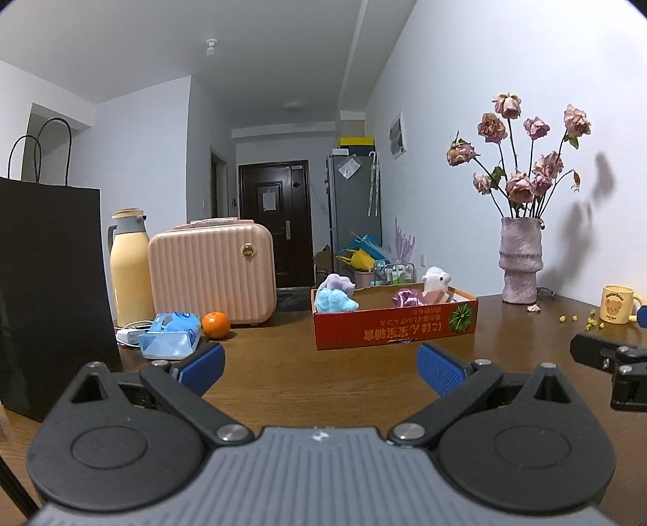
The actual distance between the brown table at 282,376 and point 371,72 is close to 311cm.
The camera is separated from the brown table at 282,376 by 44cm.
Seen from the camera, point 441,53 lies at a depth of 131cm.
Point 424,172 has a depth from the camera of 190cm.
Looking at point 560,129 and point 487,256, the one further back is point 487,256.
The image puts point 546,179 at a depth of 56cm.
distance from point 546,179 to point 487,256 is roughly 72cm
